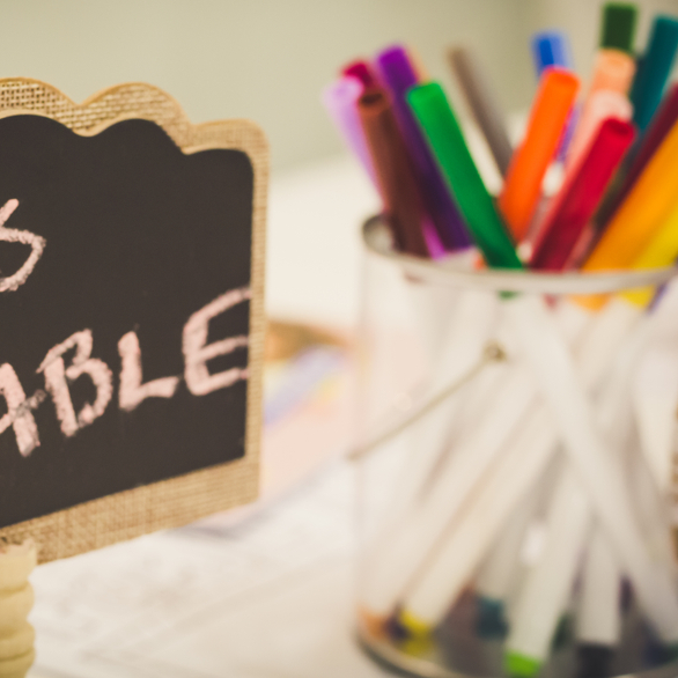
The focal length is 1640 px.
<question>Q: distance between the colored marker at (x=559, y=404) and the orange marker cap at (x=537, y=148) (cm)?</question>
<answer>5.7 centimetres</answer>
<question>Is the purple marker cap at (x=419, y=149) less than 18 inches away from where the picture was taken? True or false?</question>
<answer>true</answer>
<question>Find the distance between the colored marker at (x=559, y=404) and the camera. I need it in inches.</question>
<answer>14.3 inches</answer>
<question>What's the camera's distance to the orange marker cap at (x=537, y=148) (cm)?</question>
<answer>36.0 centimetres</answer>
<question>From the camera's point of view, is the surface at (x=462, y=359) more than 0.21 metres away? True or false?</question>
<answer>true</answer>
